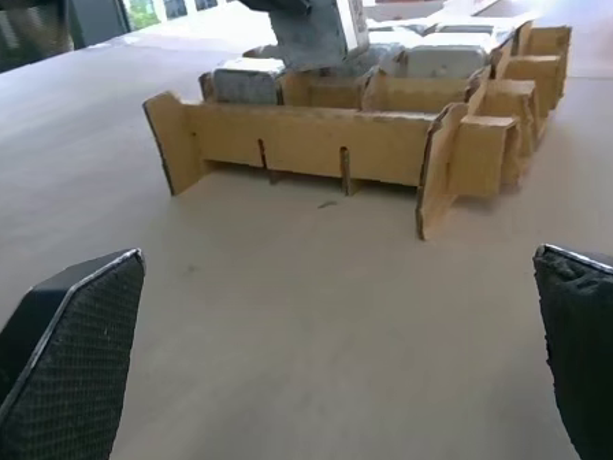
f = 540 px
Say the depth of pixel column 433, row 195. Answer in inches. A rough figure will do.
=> around 8 inches
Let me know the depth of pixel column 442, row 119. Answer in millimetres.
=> around 197 millimetres
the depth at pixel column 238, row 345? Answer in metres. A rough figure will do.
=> around 0.17 metres
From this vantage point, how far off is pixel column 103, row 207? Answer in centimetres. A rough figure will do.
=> around 28 centimetres
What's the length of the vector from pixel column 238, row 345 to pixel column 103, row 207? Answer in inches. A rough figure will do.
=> around 6 inches
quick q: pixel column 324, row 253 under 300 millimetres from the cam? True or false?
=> true
